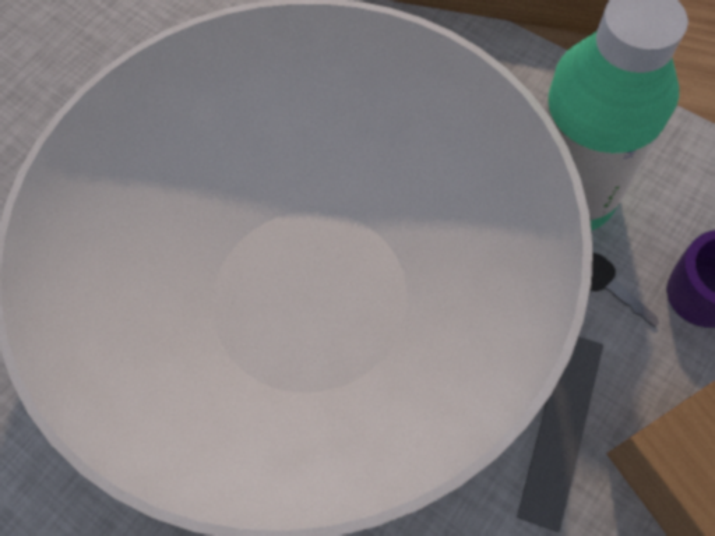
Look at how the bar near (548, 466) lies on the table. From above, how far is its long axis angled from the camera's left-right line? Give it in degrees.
Around 70 degrees.

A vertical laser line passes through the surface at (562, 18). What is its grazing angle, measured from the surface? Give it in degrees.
Around 0 degrees.

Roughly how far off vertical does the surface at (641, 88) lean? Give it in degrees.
Around 27 degrees.

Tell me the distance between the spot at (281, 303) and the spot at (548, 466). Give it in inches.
Around 5.8 in.

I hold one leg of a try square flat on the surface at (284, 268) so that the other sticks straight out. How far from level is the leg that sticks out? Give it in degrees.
Around 90 degrees.

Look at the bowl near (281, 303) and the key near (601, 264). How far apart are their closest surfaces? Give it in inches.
Around 1.8 in.

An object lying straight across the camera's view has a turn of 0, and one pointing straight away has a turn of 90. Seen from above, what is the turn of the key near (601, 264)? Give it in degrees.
Around 48 degrees.

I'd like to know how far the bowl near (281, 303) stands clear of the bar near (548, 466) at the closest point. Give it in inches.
Around 1.6 in.

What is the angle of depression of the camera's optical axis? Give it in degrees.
Around 66 degrees.

